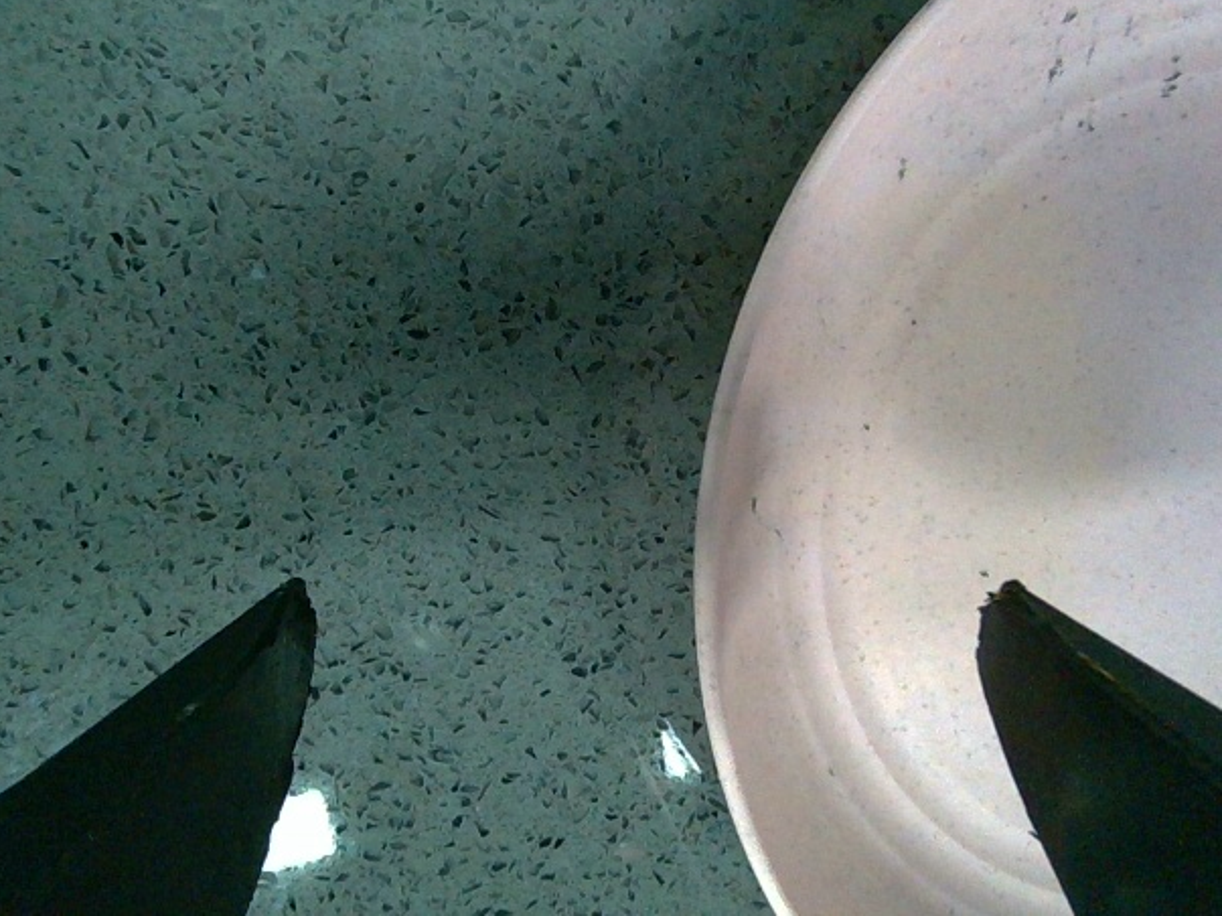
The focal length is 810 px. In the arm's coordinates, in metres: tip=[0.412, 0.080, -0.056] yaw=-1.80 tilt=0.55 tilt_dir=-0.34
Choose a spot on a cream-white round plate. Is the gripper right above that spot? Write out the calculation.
Cream-white round plate: pixel (971, 390)
Spot straight below the gripper: (606, 572)
Offset right in the image ≈ 0.063 m
Offset up in the image ≈ 0.033 m
Image right, in the arm's axes = (cos(yaw), sin(yaw)) = (cos(-1.80), sin(-1.80)) = (-0.227, -0.974)
Image up, in the arm's axes = (-sin(yaw), cos(yaw)) = (0.974, -0.227)
Move = offset right × image right + offset up × image up = 0.063 × (-0.227, -0.974) + 0.033 × (0.974, -0.227) = (0.018, -0.069) m
Target = tip + move = (0.412, 0.080) + (0.018, -0.069) = (0.430, 0.011) m
Length of the move = √(0.018² + (-0.069)²) = 0.071 m
Lined up (within 0.02 m)? 0.071 ≥ 0.02, so no
